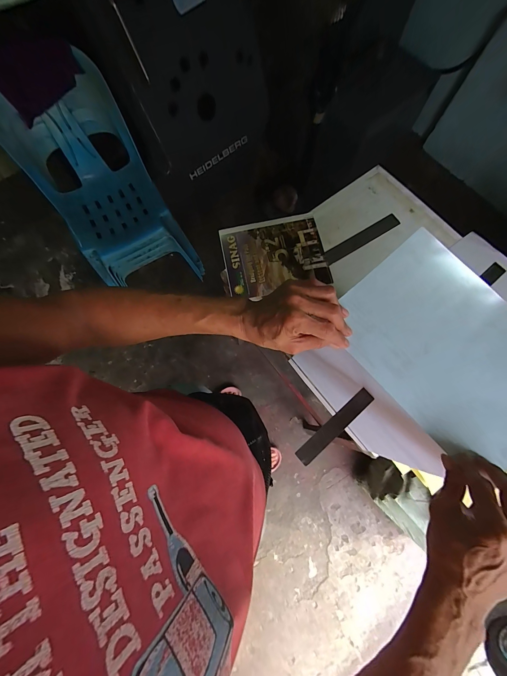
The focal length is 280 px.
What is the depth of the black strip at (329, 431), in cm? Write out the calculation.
Edge pixels: (299, 460), (370, 394)
True span ≈ 13.4 cm
Span in pixels = √((370 − 299)² + (460 − 394)²) = 97 px
Depth = focal length × true span ÷ span in pixels = 280 × 13.4 ÷ 97 = 38.7 cm
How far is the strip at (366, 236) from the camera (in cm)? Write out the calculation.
Edge pixels: (325, 260), (397, 218)
True span ≈ 23.8 cm
Span in pixels = √((397 − 325)² + (260 − 218)²) = 83 px
Depth = focal length × true span ÷ span in pixels = 280 × 23.8 ÷ 83 = 80.3 cm
